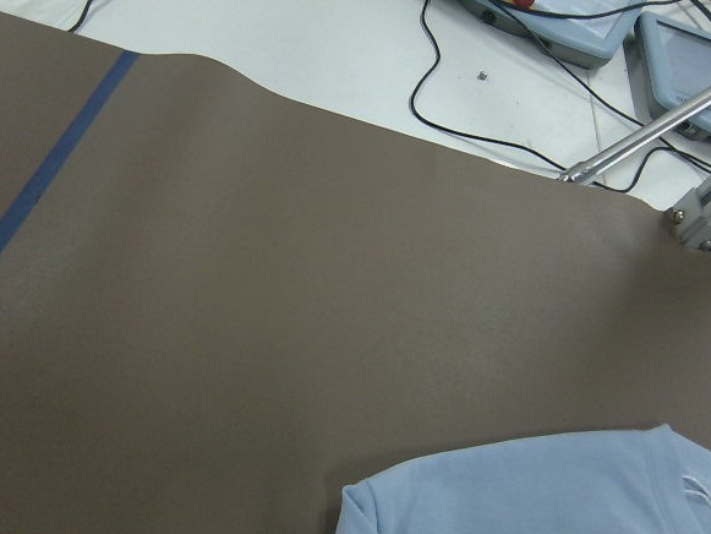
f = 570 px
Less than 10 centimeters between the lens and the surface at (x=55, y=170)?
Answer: No
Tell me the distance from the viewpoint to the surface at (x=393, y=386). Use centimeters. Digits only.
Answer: 26.5
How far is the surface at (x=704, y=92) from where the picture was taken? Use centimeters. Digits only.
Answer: 62.3
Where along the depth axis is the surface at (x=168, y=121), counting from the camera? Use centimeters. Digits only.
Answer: 32.8
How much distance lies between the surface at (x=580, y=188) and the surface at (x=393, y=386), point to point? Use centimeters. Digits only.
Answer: 20.7
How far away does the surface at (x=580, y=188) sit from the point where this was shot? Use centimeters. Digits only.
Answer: 38.2
